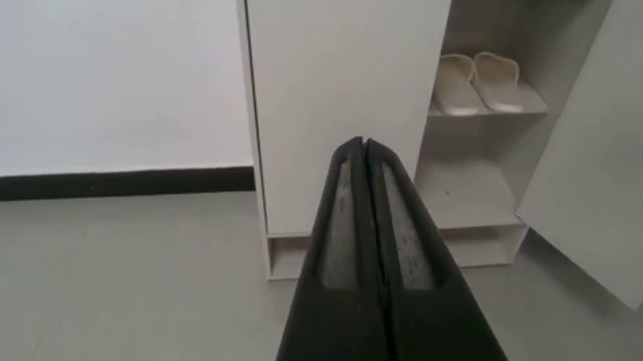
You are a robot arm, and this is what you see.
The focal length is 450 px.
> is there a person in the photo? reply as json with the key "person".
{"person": false}
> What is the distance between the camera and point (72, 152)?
102.1 cm
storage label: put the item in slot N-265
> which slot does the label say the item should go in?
slot N-265
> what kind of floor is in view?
it's a plain, light grey floor.
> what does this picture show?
a black gripper points toward a white cabinet with one door open, with a pair of pale slippers on a shelf inside.
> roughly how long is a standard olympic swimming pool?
50 metres
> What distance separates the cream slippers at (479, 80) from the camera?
83.7 cm
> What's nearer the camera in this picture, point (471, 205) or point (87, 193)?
point (471, 205)
